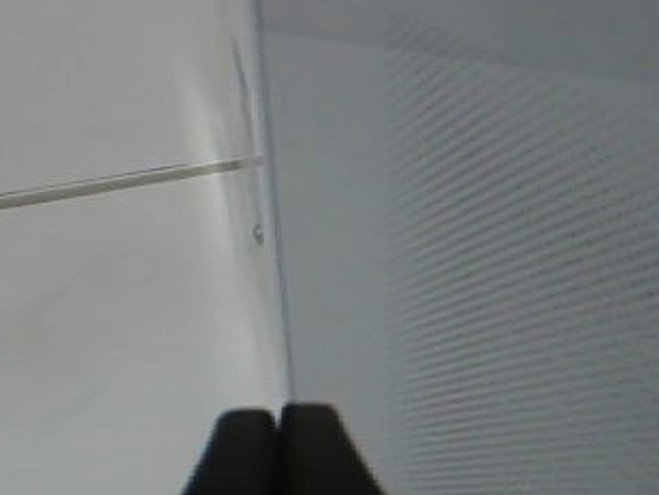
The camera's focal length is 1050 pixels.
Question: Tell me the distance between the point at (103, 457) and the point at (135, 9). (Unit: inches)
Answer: 15.0 inches

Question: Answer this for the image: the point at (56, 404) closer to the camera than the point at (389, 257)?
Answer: Nope

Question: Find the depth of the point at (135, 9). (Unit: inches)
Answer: 27.0 inches

